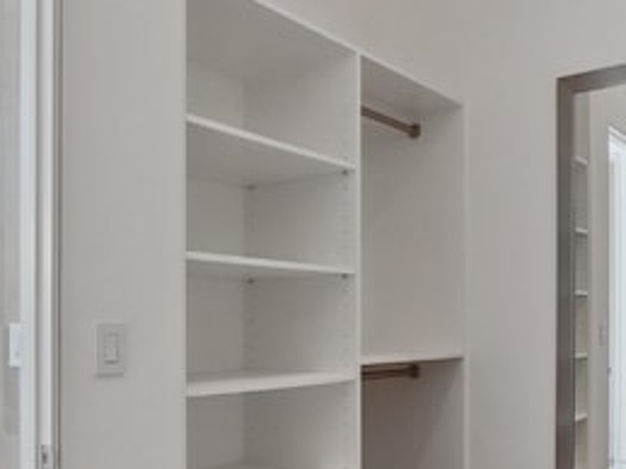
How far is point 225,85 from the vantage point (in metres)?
2.67

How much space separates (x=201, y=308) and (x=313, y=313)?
1.29ft

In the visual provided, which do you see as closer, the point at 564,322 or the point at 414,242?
the point at 564,322

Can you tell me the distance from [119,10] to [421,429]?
74.5 inches

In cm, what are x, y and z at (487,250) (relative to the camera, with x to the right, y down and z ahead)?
(70, 7, 278)

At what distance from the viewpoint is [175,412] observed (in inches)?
70.0

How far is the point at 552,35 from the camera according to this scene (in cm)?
269

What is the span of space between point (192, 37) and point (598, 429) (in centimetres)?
191

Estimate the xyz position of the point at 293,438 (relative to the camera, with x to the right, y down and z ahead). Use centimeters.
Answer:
(-6, 70, 243)

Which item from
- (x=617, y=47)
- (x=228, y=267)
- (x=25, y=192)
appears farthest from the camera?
(x=617, y=47)

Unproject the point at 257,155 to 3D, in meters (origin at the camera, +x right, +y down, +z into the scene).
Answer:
(-0.15, -0.22, 2.25)

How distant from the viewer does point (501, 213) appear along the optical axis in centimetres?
275

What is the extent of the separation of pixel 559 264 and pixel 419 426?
0.89m

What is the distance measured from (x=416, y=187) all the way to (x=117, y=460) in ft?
5.78

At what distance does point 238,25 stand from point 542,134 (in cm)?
118

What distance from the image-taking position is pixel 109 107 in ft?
5.72

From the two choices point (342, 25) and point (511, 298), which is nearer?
point (511, 298)

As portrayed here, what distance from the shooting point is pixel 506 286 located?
2709mm

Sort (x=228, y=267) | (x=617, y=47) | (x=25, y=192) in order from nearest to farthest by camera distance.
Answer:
(x=25, y=192)
(x=228, y=267)
(x=617, y=47)

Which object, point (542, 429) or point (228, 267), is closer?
point (228, 267)

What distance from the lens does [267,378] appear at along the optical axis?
216 cm

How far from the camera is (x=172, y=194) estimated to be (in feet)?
6.04

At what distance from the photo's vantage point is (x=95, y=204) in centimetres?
169
